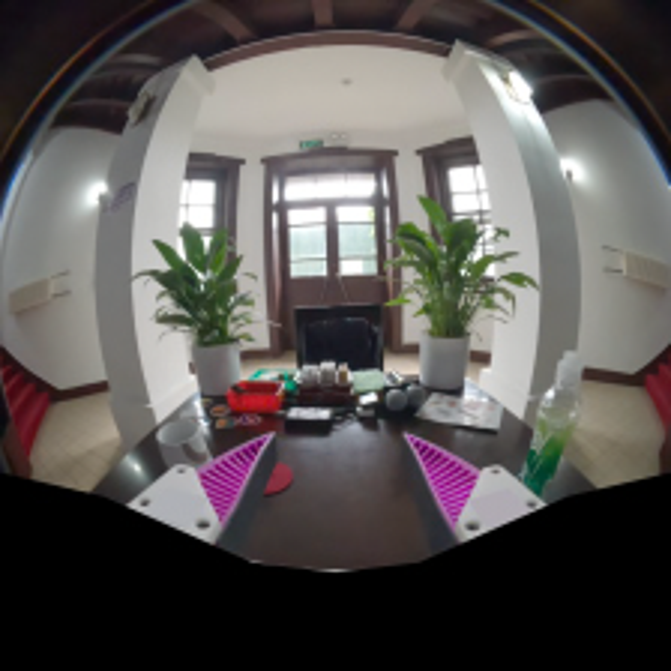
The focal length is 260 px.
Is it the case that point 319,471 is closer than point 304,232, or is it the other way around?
point 319,471

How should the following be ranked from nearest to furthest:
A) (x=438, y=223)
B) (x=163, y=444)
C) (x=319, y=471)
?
(x=163, y=444) < (x=319, y=471) < (x=438, y=223)

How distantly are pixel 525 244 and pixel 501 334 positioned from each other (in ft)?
1.858

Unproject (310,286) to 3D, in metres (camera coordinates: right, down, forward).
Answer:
(-0.396, -0.700, 3.770)

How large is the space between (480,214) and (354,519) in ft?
11.605

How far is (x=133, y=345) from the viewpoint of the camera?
3.458 ft

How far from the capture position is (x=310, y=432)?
0.539 m

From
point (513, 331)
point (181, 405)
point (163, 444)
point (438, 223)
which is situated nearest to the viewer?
point (163, 444)

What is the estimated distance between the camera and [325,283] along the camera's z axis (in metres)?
3.752

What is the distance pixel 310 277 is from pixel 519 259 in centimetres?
300.4

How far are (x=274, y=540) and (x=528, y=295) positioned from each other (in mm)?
1429

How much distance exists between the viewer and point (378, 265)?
365.8cm

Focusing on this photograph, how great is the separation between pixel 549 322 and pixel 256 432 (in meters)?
1.386

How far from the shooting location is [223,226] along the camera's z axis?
3279 mm

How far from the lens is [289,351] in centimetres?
386.6

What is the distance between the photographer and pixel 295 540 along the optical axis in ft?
0.842

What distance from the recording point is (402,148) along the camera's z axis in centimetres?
293.4

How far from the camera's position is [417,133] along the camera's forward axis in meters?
2.800

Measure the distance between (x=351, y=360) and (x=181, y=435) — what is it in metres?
0.855

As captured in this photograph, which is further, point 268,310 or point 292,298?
point 292,298

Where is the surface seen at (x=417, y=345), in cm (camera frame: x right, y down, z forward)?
(113.9, 16.8, 357.9)

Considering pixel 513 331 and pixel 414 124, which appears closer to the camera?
pixel 513 331

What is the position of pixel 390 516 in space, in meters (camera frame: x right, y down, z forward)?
(0.075, 0.256, 0.295)
